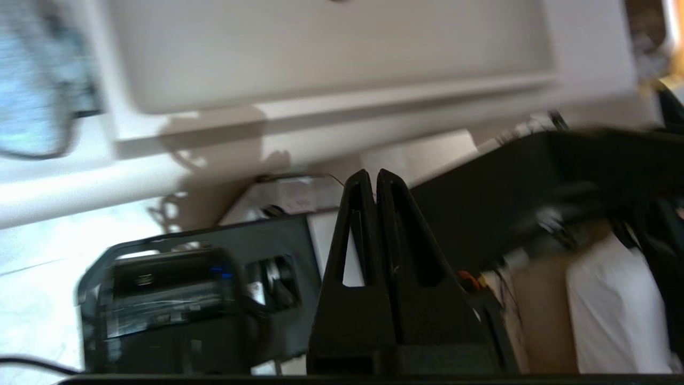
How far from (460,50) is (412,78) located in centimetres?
10.8

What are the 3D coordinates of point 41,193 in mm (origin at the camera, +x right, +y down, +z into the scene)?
(-240, -4, 274)

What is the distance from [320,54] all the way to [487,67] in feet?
0.911

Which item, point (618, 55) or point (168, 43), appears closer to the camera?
point (168, 43)

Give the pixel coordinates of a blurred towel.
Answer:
[31, 102]

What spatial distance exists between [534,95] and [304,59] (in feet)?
1.222

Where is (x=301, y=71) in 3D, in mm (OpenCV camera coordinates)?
(-51, -156, 425)

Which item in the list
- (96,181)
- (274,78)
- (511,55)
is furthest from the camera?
(511,55)

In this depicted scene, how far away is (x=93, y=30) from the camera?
0.253 metres

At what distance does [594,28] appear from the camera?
649 mm

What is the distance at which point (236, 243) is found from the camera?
0.373m

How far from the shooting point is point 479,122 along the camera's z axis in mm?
506

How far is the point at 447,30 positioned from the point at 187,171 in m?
0.434

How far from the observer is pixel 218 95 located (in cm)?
36.8

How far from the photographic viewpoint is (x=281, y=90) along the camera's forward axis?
1.341 ft

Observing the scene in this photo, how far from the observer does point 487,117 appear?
20.09 inches

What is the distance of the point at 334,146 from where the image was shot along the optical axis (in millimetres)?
389

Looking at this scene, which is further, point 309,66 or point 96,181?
point 309,66
